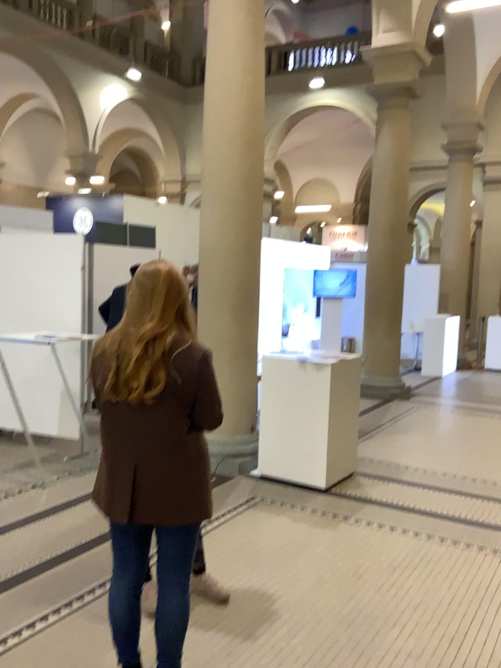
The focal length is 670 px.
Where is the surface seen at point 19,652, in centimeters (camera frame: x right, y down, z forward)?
(-97, 134, 281)

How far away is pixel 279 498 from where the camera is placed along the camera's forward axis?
4853mm

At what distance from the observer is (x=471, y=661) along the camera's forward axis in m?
2.86

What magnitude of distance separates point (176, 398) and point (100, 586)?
1.67 meters

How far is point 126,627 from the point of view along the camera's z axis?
2.44 m

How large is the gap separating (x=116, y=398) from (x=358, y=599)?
1.85 metres

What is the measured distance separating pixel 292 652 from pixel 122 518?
111 centimetres

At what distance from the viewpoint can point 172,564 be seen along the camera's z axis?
239 cm

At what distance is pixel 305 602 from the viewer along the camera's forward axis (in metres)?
3.34

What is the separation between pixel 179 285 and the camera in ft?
7.77

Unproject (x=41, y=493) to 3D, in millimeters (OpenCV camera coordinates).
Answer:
(-1556, 1182, 4981)

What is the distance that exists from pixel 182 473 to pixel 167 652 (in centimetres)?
67

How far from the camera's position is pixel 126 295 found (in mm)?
2383

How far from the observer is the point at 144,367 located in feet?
7.38

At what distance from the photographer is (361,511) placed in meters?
4.64

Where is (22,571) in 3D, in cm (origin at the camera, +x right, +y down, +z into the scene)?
(-121, 126, 355)
